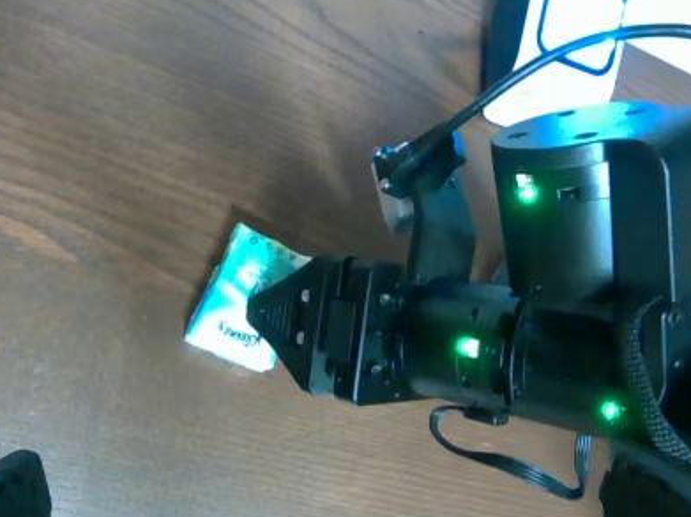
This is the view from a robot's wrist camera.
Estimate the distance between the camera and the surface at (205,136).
0.379 meters, roughly.
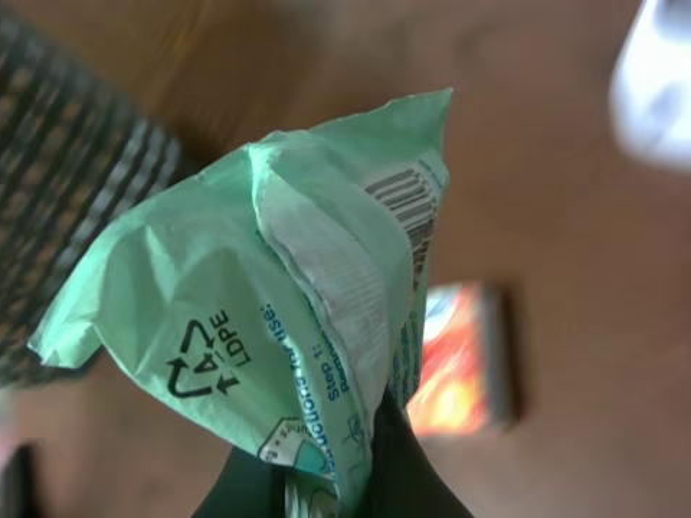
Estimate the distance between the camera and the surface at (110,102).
0.444 meters, roughly.
